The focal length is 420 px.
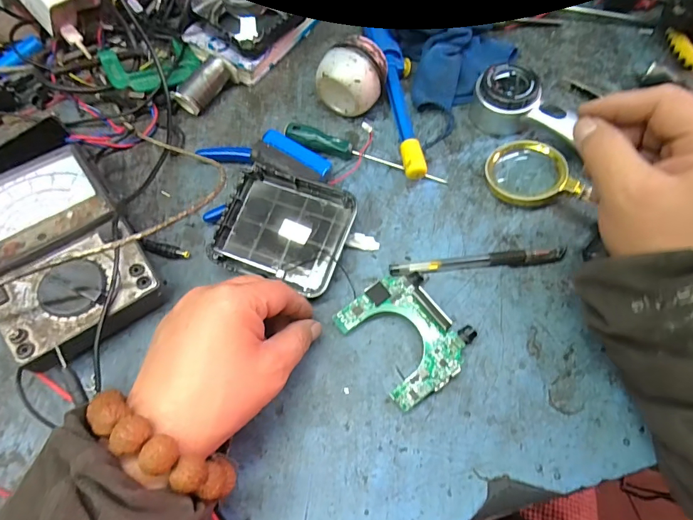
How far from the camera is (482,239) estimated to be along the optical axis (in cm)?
36.5

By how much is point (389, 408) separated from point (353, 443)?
36 millimetres

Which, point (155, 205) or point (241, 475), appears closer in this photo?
point (241, 475)

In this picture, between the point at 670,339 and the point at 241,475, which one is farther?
the point at 241,475

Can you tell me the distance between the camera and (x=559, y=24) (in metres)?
0.482

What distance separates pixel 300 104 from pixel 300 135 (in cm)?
6.3

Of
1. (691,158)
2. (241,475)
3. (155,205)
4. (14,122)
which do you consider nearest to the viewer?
(691,158)

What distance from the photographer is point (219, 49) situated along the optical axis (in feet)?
1.484

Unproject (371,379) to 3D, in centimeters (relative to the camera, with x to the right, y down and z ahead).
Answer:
(1.9, 9.2, 32.0)

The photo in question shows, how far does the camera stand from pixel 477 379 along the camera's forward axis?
0.317m

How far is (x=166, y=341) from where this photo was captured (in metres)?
0.252

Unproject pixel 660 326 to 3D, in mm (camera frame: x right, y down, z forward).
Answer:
(183, 38, 243)

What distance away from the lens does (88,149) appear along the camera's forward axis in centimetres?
41.6

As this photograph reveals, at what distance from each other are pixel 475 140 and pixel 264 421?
320 mm

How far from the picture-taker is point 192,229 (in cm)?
38.6

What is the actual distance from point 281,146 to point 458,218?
174 millimetres

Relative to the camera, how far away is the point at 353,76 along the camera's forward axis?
38.3cm

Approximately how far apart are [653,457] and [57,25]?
0.645 meters

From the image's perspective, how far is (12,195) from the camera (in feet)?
1.151

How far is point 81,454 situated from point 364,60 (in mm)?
362

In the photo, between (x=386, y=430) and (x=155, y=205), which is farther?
(x=155, y=205)

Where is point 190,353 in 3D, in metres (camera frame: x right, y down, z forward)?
(-0.088, 0.053, 0.237)

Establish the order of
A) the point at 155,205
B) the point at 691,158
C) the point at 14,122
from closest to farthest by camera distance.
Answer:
the point at 691,158, the point at 155,205, the point at 14,122
